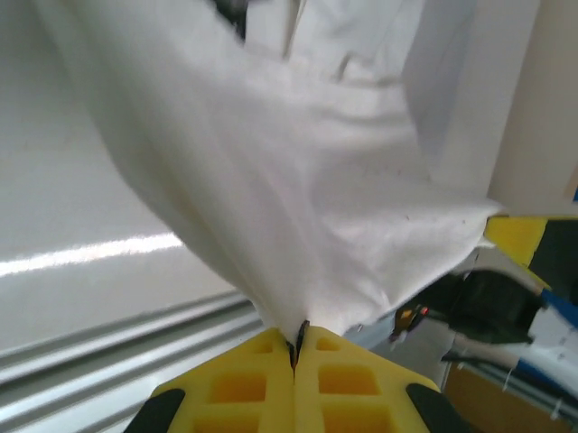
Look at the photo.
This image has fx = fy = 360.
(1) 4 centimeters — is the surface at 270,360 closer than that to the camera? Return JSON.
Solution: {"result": false}
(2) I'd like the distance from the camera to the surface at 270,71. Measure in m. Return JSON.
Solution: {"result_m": 0.238}
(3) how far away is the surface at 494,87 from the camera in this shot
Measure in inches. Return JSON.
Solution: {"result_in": 21.3}
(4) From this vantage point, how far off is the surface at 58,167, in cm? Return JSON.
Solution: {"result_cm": 16.9}
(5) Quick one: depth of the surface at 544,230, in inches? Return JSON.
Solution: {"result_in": 9.6}
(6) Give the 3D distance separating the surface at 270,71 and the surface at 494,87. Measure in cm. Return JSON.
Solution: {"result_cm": 45.7}
